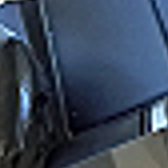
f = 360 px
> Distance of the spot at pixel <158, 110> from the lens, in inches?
Approx. 14.0 in.
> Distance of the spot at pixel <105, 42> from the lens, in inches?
Approx. 20.1 in.
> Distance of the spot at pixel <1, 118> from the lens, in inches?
Approx. 14.3 in.
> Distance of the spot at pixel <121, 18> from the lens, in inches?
Approx. 19.6 in.
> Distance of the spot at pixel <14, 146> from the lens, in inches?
Approx. 14.3 in.
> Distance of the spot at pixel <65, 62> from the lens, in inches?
Approx. 21.6 in.
